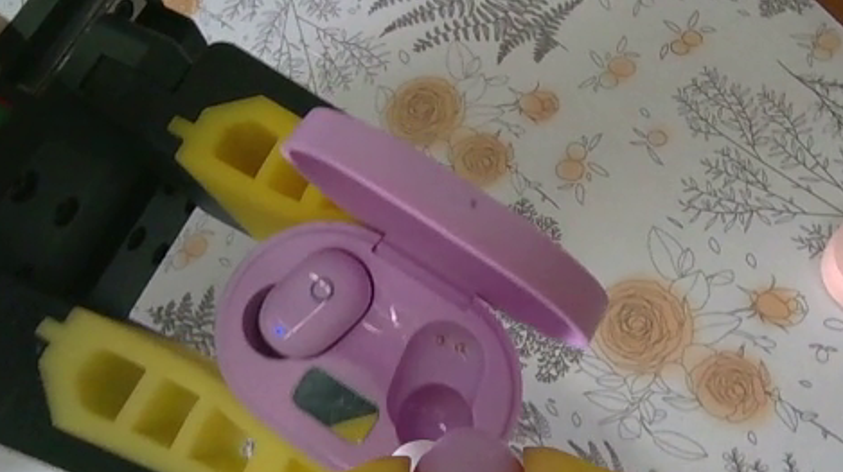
Side to side, the width of the pinkish earbud at pixel column 320, row 298 is about 0.6 inches.
As the crow flies, the pinkish earbud at pixel column 320, row 298 to the lid at pixel column 437, row 218 is 1.5 inches.
Along its longest axis, the pinkish earbud at pixel column 320, row 298 measures 0.9 inches.
Between the pink case at pixel column 425, row 316 and the lid at pixel column 437, row 218, the one that lies farther from the camera is the pink case.
